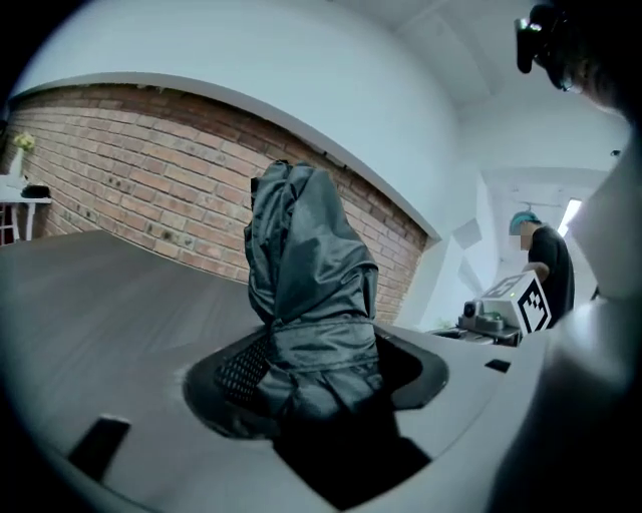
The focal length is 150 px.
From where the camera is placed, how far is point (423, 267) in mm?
1076

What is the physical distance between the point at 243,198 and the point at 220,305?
0.410m

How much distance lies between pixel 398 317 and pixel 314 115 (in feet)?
4.639

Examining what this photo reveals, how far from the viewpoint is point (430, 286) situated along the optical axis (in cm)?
98.1

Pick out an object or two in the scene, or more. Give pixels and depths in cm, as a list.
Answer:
- grey-black fabric (306, 292): 8.4 cm

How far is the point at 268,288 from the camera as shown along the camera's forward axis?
9.2 centimetres

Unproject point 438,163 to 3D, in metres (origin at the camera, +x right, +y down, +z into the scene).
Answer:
(0.872, -0.659, 0.855)

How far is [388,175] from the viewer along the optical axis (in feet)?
2.189

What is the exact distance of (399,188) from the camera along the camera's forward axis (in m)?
0.712

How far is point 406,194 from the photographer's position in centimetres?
74.1

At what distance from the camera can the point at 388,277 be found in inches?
38.93

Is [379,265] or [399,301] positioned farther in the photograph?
[399,301]

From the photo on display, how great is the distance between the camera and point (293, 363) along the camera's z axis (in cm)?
7.2

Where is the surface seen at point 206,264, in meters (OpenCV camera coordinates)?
(-0.469, 0.047, 0.530)

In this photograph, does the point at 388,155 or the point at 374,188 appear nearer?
the point at 388,155

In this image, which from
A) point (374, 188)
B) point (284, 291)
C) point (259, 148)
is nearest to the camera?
point (284, 291)

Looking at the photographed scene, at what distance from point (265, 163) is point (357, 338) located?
0.691 meters

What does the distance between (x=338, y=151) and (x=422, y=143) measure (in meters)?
0.679
